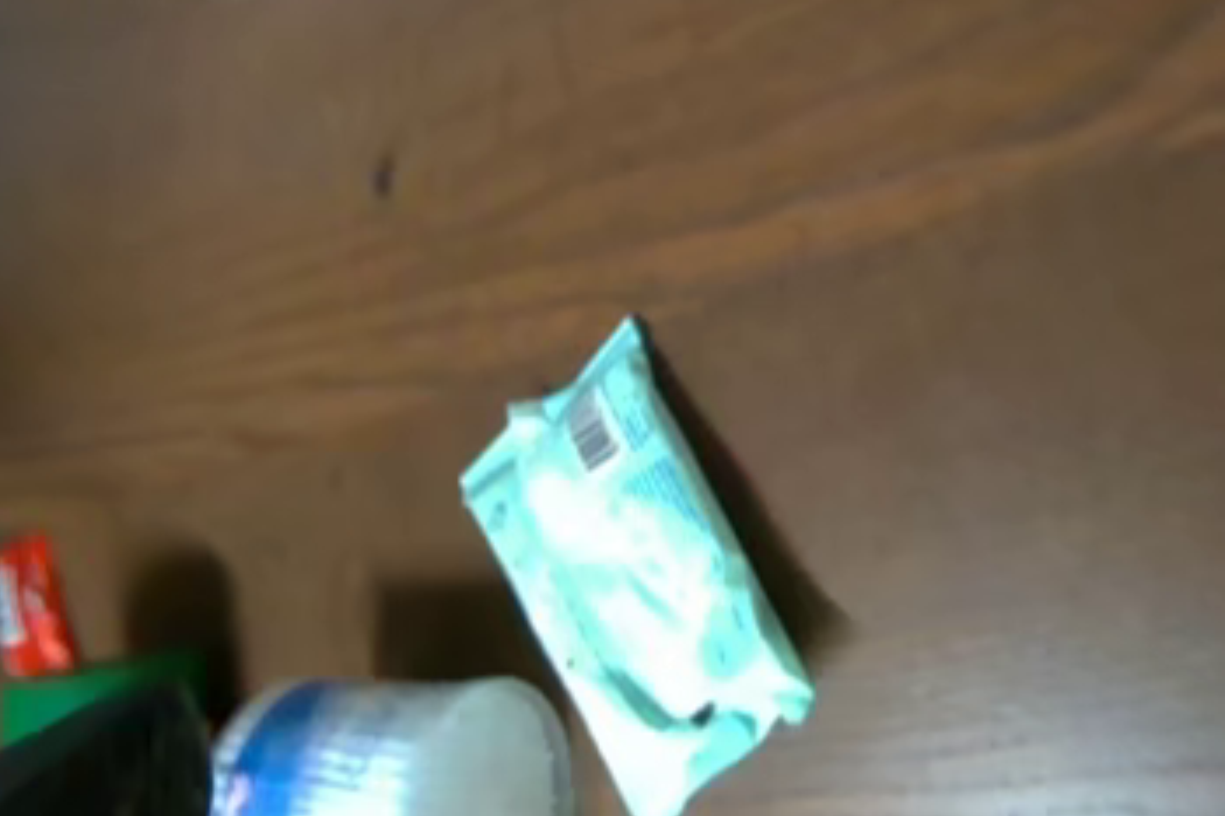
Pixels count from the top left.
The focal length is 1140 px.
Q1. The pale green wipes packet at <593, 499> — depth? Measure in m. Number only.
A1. 0.343

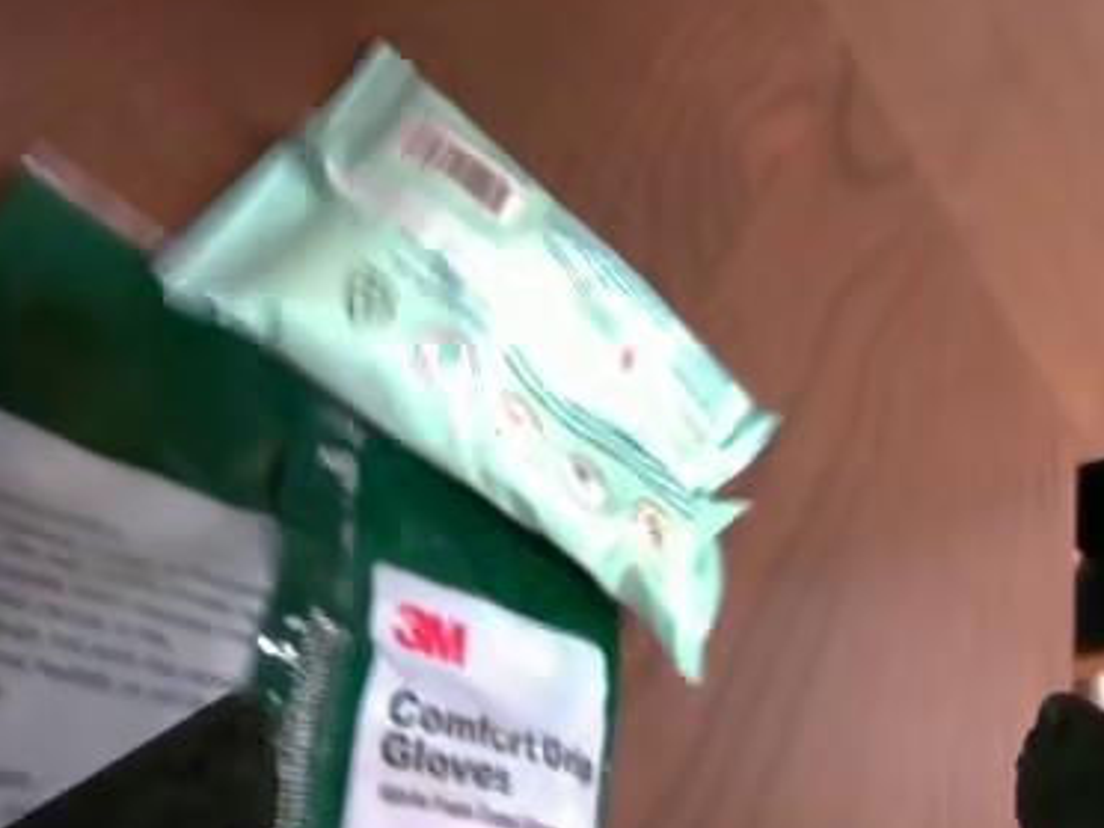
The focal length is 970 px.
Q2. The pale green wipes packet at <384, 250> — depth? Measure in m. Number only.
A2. 0.191

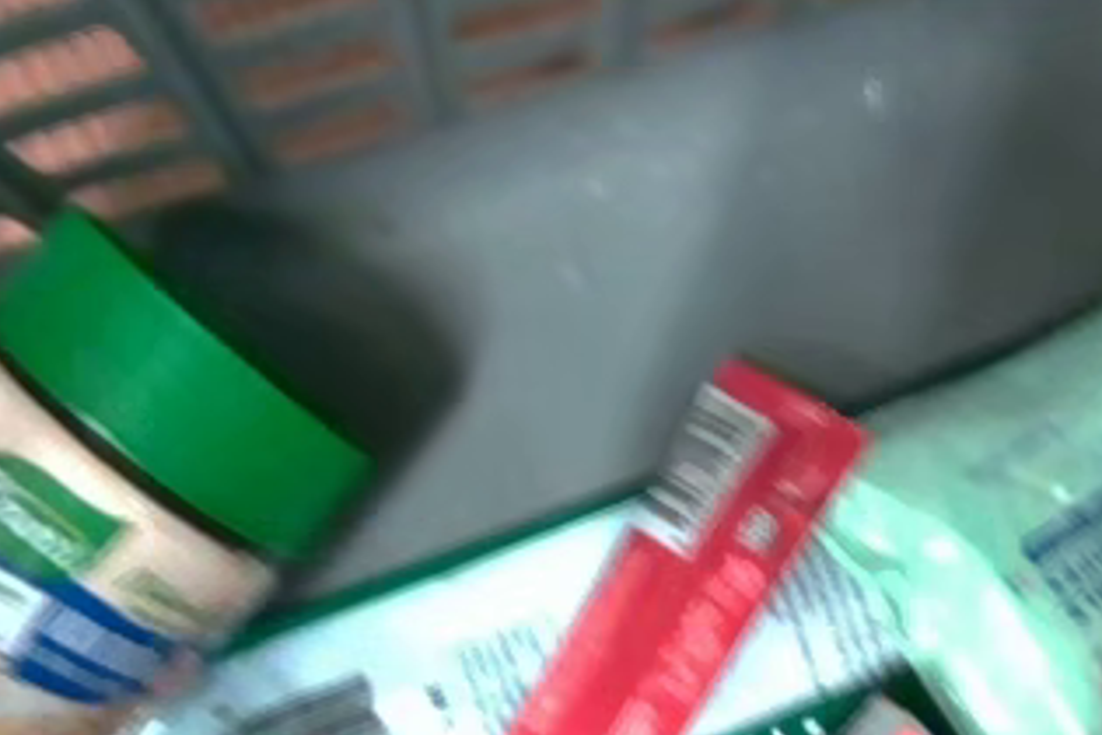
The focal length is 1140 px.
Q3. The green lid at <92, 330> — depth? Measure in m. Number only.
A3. 0.164

